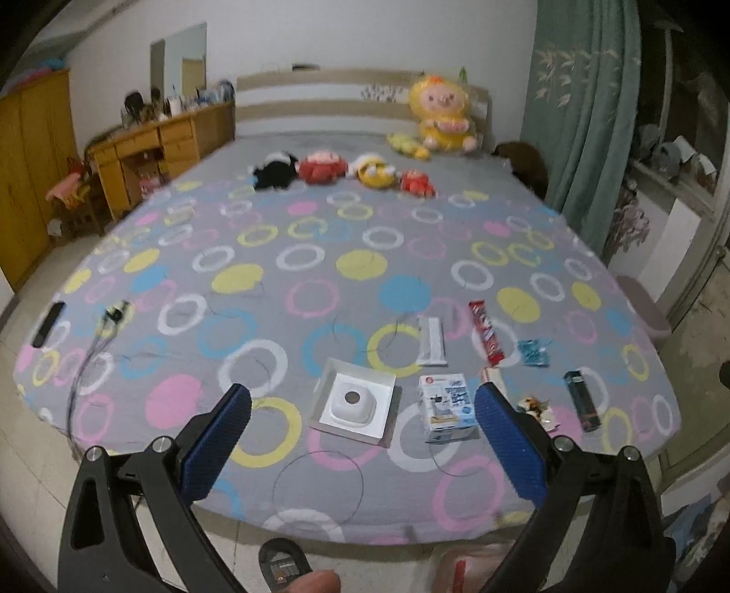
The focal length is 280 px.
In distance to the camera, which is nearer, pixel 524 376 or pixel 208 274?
pixel 524 376

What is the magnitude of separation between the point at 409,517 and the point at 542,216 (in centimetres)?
110.2

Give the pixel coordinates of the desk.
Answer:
[151, 151]

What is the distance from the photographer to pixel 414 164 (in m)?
1.22

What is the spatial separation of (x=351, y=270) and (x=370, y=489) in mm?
421

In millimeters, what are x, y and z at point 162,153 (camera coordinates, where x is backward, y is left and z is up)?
(-1436, 1475, 1128)

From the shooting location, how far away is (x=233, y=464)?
0.29m

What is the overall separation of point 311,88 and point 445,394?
1.98m

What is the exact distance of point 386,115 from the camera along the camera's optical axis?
5.090 feet

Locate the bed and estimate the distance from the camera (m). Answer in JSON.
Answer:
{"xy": [320, 256], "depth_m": 0.617}

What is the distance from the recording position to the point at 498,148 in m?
1.47

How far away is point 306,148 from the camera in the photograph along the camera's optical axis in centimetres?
138.0

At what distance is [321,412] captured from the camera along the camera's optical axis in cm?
35.7

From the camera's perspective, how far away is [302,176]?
92.4cm

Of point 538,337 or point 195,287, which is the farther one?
point 195,287

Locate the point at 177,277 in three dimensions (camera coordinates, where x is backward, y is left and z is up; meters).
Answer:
(-0.541, 0.426, 0.067)

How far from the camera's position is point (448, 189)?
3.260ft

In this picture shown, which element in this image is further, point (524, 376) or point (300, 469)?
point (524, 376)

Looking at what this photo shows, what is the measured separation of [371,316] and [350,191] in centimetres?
58.6
